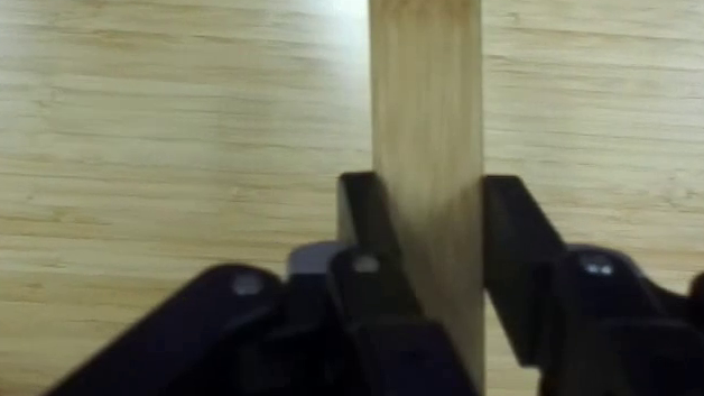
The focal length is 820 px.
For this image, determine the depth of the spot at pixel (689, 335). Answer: 10.7 centimetres.
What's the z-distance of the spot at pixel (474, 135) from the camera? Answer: I'd say 16.2 centimetres.
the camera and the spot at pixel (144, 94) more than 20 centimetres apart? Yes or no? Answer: yes
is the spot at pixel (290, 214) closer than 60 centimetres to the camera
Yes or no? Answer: yes
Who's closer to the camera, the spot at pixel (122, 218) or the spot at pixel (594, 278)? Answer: Going with the spot at pixel (594, 278).
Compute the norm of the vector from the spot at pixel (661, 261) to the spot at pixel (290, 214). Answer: That's roughly 18.2 centimetres.
